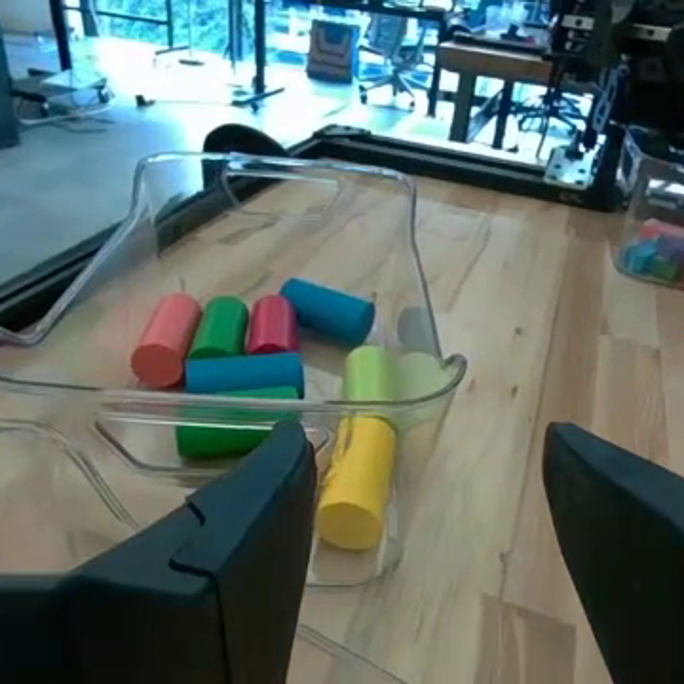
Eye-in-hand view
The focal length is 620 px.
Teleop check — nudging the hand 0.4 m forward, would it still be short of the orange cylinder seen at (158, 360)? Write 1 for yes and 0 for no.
0
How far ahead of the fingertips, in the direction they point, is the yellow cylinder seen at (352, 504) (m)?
0.129 m.
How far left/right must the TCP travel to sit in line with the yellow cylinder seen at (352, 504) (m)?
Left by 0.019 m.
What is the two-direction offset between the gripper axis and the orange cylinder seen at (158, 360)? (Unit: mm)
Left by 131 mm; down by 69 mm.
